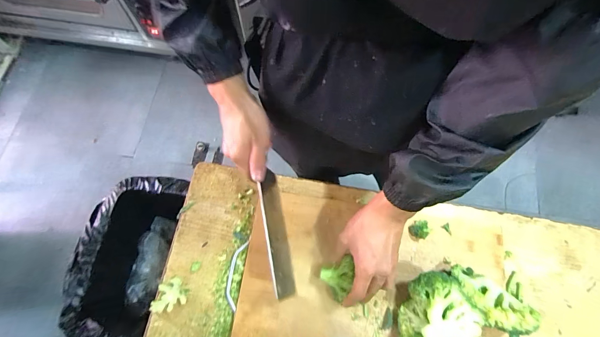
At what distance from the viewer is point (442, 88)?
1.079ft

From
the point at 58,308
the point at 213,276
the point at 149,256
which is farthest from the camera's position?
the point at 58,308

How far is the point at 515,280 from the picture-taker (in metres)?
0.519

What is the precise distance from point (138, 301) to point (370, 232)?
28.71 inches

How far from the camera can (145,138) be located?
143.6 centimetres

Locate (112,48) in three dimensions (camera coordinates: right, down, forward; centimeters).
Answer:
(-95.9, -61.3, 159.0)

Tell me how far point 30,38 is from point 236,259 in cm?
175.4

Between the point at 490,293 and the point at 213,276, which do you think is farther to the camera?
the point at 213,276

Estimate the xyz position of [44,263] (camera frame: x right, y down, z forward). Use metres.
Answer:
(-1.008, 0.376, 1.223)

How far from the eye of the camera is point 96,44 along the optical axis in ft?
5.076

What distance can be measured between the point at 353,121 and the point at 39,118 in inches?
66.61

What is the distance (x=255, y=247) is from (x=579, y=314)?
54.5 centimetres

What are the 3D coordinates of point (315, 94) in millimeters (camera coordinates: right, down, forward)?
(20, -92, 382)

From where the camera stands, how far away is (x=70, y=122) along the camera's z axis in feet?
4.780

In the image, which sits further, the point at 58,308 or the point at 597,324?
the point at 58,308

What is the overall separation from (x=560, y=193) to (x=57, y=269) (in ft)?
6.925

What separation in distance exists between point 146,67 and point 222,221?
4.281 ft

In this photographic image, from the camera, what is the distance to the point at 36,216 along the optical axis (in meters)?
1.292

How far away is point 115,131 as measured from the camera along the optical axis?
1.442 meters

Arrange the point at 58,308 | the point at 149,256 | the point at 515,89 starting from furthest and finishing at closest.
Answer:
the point at 58,308
the point at 149,256
the point at 515,89

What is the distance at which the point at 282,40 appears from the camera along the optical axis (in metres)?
0.357

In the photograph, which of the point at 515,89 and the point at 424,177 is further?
the point at 424,177

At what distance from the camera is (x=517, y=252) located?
538 millimetres
